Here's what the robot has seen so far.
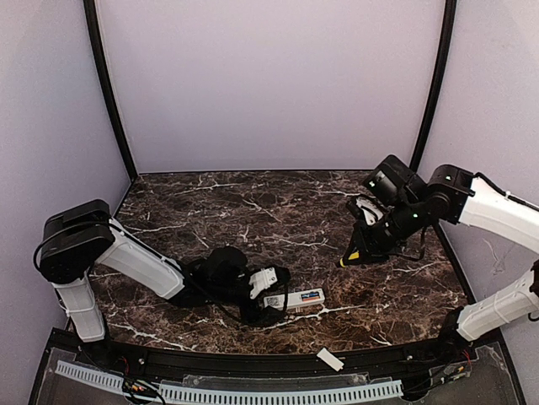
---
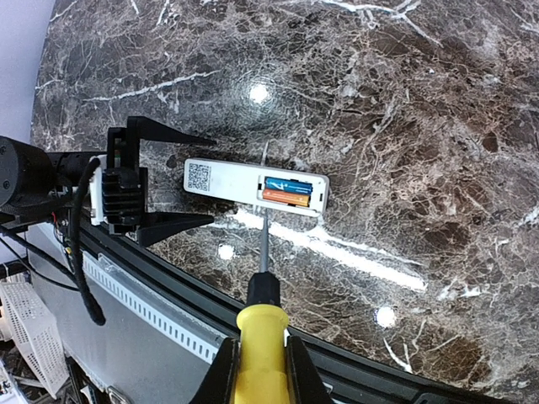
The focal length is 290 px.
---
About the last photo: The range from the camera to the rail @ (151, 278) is 378 millimeters.
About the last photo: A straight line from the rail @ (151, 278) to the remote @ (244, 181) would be 217 millimeters long.
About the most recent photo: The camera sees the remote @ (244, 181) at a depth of 268 millimeters.
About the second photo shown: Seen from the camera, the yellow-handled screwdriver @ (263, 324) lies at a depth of 88 millimeters.
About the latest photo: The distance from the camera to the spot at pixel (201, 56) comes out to 290 millimeters.
